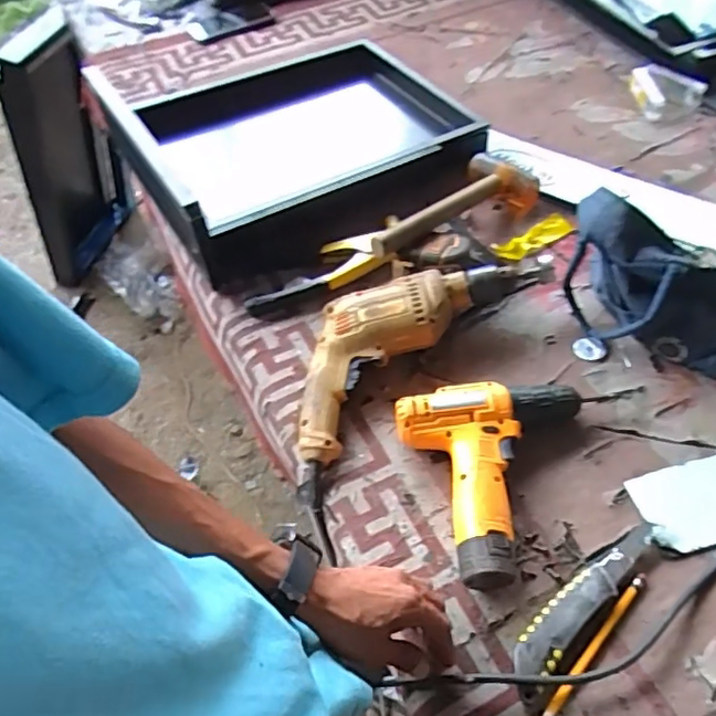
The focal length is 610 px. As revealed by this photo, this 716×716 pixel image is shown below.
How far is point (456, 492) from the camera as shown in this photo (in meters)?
0.570

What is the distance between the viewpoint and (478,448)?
0.595 meters

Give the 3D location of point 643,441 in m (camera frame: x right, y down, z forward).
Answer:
(0.299, 0.087, 0.624)

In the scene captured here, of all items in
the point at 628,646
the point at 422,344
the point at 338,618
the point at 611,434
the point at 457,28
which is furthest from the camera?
the point at 457,28

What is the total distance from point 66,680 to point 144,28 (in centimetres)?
137.9

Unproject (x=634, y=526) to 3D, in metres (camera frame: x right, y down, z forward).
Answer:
(0.264, 0.160, 0.569)

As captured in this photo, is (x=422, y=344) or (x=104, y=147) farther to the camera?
(x=104, y=147)

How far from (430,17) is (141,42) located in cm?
58.7

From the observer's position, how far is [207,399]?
1624mm

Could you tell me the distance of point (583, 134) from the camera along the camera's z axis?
93.6 centimetres

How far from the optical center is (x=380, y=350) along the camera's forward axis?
0.683 metres

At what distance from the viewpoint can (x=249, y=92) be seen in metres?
1.009

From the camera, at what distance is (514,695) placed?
49.9cm

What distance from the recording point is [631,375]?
0.671 meters

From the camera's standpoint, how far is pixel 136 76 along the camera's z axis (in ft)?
3.893

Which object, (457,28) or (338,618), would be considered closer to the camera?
(338,618)

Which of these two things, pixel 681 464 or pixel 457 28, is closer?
pixel 681 464

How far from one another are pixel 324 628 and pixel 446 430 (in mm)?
227

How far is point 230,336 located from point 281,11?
87.3 centimetres

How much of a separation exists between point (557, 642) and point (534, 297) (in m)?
0.402

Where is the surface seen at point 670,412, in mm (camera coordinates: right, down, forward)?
(337, 59, 642)

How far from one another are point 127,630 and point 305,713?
0.139 meters

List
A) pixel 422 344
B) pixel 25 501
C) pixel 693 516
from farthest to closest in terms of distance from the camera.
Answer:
1. pixel 422 344
2. pixel 693 516
3. pixel 25 501
